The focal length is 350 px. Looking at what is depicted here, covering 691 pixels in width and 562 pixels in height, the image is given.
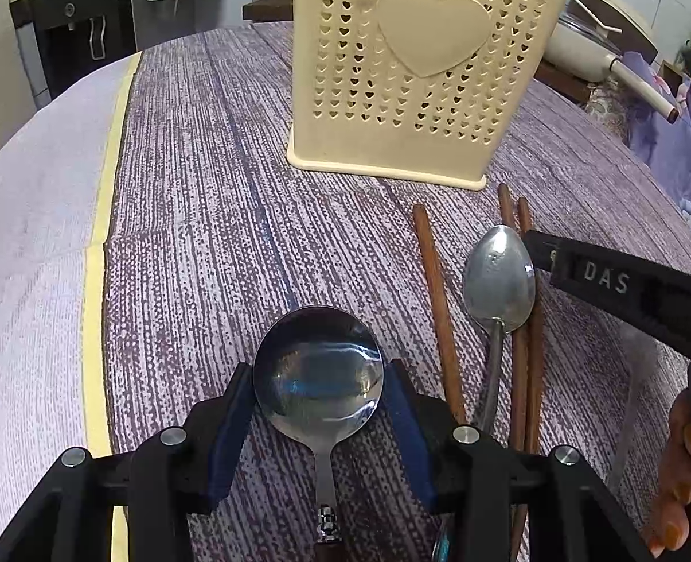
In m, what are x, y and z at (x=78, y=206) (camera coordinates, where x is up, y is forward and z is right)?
(0.044, 0.162, -0.158)

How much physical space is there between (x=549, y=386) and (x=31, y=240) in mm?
285

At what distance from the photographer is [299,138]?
189mm

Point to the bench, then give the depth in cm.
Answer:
(204, 215), 16.9 cm

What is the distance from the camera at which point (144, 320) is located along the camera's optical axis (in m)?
0.130

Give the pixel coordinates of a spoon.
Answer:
[499,284]

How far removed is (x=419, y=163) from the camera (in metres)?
0.202

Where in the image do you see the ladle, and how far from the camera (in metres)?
(319,373), 0.110 metres

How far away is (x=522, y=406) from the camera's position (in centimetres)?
12.8

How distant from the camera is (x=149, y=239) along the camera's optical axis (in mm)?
153

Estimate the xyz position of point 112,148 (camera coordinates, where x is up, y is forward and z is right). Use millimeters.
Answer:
(95, 198, -164)

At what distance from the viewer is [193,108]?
0.235 meters

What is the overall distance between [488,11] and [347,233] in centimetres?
13.5

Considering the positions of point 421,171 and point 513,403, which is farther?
point 421,171

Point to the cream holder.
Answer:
(425, 66)

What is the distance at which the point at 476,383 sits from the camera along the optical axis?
13.6 centimetres

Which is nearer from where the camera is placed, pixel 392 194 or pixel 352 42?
pixel 352 42

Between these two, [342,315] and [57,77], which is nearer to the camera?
[342,315]

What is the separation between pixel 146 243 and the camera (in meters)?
0.153

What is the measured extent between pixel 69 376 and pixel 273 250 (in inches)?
4.34

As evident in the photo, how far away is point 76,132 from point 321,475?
0.982 feet
